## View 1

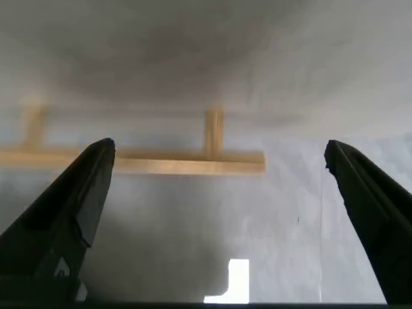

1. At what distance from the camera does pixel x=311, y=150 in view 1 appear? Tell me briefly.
Somewhere near 54.5 cm.
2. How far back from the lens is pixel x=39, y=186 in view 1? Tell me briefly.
Around 52.8 cm.
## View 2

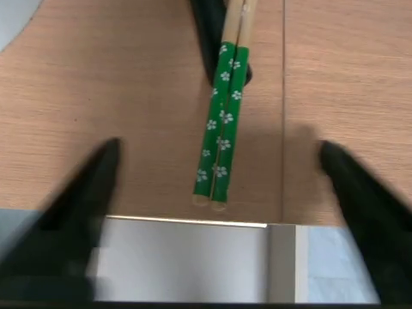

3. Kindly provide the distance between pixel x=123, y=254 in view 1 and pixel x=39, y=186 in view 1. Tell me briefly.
The distance is about 20.8 cm.
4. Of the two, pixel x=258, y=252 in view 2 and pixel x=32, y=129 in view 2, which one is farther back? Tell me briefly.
Pixel x=258, y=252 in view 2 is further away.
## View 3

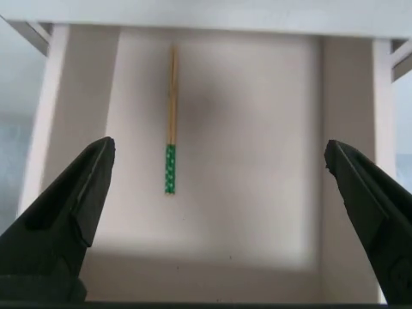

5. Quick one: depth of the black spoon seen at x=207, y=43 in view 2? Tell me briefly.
About 14.3 cm.
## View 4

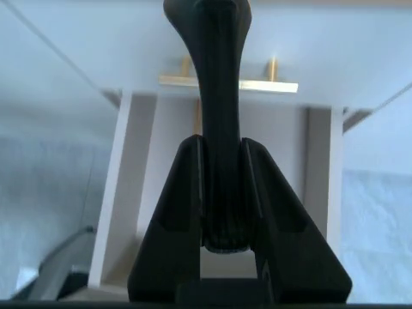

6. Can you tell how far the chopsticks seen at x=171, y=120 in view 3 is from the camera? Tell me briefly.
It's roughly 39.1 cm from the lens.
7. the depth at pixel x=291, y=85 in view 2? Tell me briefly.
It's roughly 15.6 cm from the lens.
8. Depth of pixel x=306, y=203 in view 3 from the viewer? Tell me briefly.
Depth: 36.9 cm.
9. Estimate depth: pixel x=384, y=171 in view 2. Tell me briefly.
Somewhere near 15.1 cm.
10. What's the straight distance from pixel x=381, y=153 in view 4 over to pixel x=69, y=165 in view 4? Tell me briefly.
Best guess: 88.8 cm.
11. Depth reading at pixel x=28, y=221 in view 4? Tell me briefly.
The depth is 94.4 cm.
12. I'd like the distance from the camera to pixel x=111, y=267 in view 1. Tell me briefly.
It's 56.1 cm away.
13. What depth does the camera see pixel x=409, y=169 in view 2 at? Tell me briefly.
I'd say 15.3 cm.
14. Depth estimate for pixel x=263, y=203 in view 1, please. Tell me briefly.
54.9 cm.
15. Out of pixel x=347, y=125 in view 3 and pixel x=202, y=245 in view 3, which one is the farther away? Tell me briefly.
Pixel x=202, y=245 in view 3 lies farther out.
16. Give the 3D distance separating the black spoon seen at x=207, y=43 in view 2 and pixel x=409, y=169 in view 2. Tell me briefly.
Straight line: 12.8 cm.
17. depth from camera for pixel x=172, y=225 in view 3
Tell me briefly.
The depth is 37.9 cm.
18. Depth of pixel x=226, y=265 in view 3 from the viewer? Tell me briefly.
37.2 cm or so.
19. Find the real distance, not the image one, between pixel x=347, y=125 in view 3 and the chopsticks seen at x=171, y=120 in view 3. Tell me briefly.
Around 22.1 cm.
